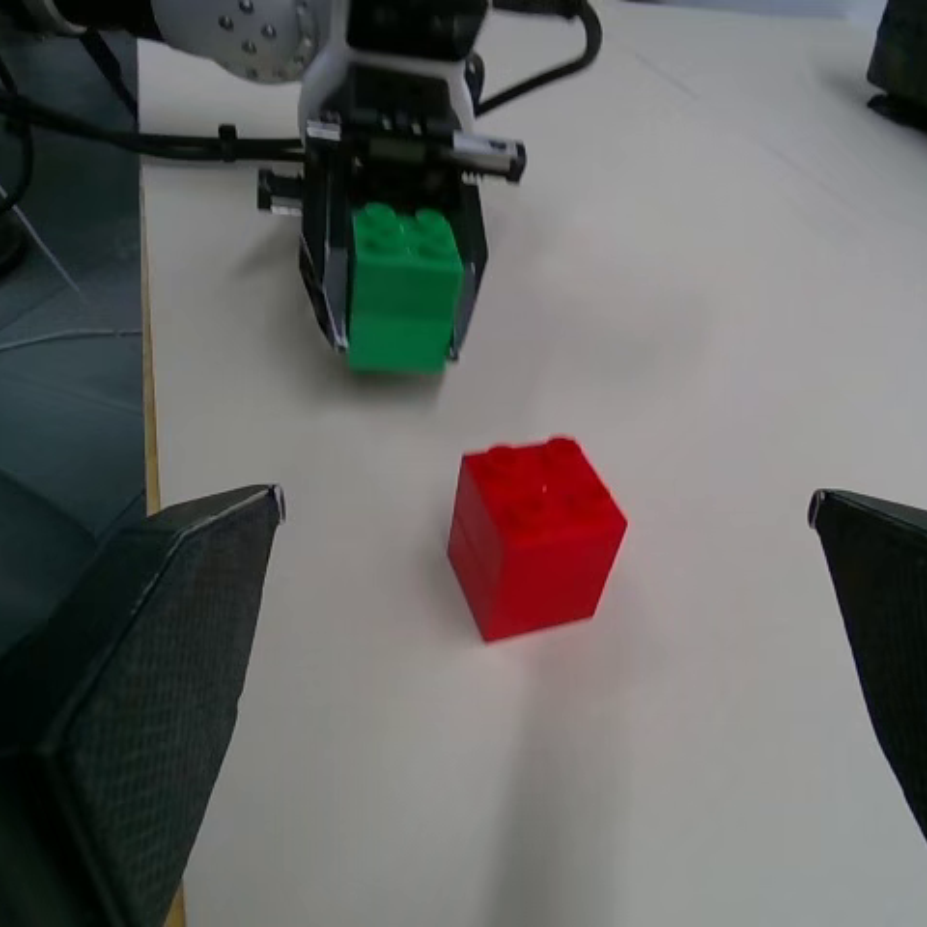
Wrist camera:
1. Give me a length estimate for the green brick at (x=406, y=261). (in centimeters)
4.6 cm
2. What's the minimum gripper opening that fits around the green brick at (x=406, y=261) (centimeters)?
3.0 cm
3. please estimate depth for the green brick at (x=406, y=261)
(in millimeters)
214 mm
